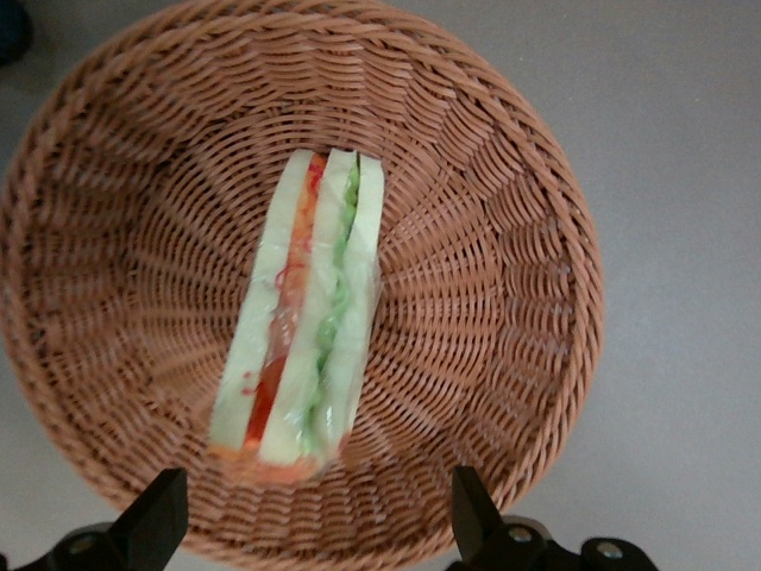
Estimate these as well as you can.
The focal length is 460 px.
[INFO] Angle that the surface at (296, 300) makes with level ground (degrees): 50 deg
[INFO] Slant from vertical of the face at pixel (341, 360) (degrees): 37 deg
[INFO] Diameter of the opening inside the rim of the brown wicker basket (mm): 270 millimetres
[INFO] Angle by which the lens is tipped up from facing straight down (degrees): 14 deg
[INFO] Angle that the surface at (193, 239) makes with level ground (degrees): 4 deg
